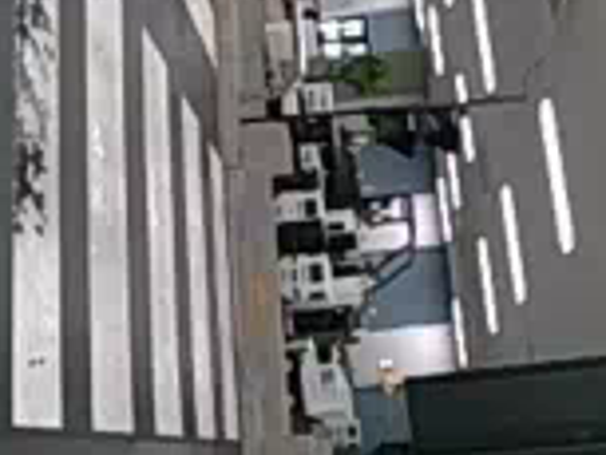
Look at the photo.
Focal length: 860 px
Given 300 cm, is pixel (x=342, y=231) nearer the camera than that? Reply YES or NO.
NO
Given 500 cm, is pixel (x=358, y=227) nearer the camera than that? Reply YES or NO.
NO
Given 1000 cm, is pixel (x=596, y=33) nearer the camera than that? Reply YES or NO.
YES
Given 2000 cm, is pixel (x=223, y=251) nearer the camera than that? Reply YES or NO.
YES
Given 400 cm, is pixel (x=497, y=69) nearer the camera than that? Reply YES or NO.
NO
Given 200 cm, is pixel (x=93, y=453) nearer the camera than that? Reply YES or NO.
NO
